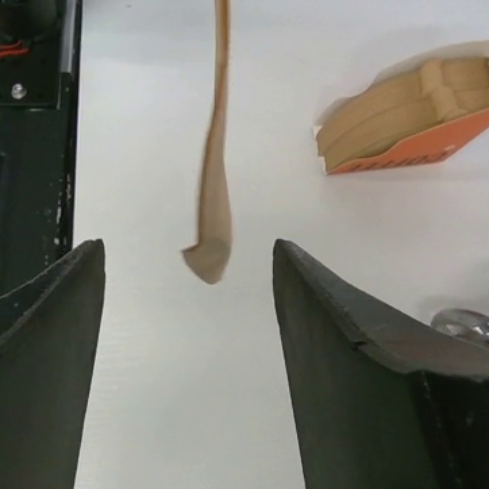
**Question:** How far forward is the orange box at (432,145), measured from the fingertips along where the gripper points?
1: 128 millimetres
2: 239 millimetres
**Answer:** 2: 239 millimetres

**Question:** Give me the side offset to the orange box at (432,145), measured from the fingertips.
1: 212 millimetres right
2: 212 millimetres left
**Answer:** 1: 212 millimetres right

